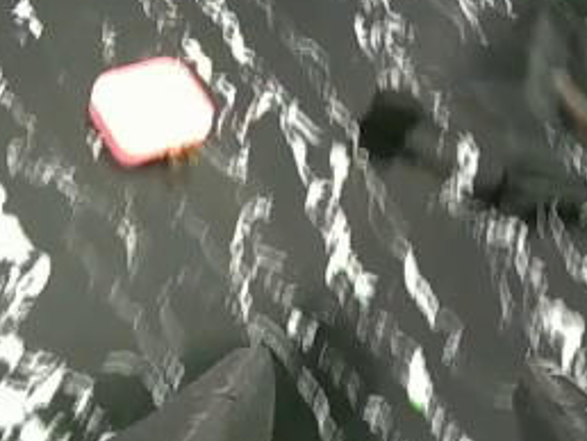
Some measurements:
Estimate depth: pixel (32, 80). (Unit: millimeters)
roughly 571 millimeters
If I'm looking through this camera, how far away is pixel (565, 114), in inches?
roughly 15.9 inches
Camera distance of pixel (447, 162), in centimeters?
roughly 64.4 centimeters
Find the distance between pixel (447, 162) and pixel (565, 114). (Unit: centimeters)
roughly 24.1 centimeters
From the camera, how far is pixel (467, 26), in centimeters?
roughly 73.2 centimeters
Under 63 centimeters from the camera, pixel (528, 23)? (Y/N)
Y
